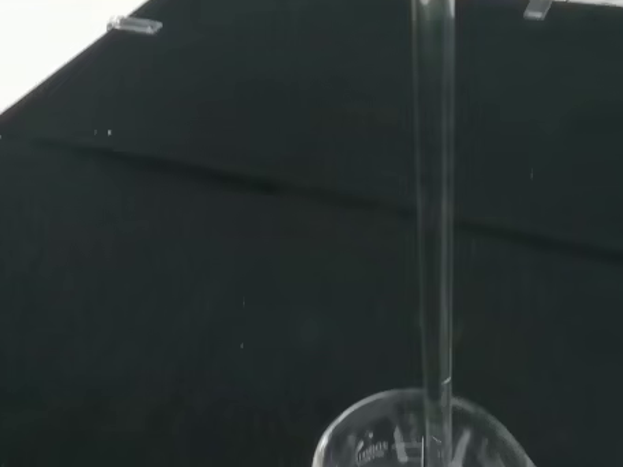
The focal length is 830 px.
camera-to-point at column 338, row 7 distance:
74.9 centimetres.
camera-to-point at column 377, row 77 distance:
65.1 centimetres.
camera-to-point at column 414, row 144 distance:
57.4 centimetres.
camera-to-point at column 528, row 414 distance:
39.3 centimetres.
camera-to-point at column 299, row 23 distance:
72.9 centimetres.
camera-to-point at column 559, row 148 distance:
56.2 centimetres.
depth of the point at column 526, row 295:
45.4 centimetres.
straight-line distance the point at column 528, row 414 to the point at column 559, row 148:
23.1 centimetres.
